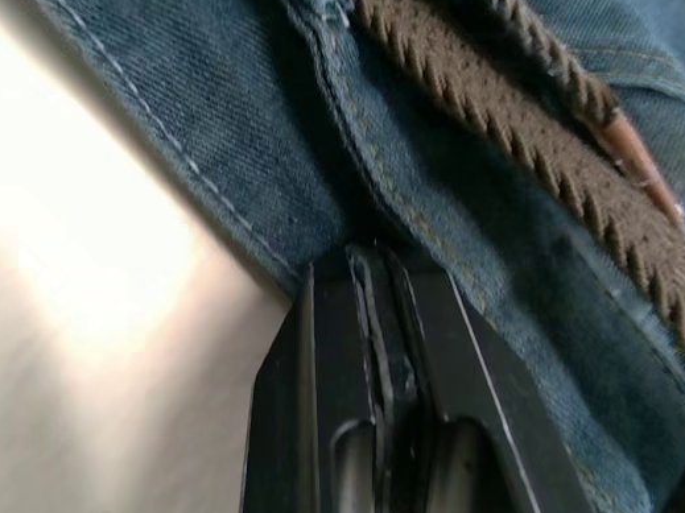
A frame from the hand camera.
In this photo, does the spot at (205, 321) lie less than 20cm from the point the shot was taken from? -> yes
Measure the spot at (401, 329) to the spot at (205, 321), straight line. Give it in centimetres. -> roughly 3.5cm
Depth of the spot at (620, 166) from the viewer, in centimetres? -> It's 10.4cm away.
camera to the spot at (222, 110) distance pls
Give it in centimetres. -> Maybe 8.7cm.
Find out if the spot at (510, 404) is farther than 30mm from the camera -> yes
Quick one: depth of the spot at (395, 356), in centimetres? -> Around 6.6cm.
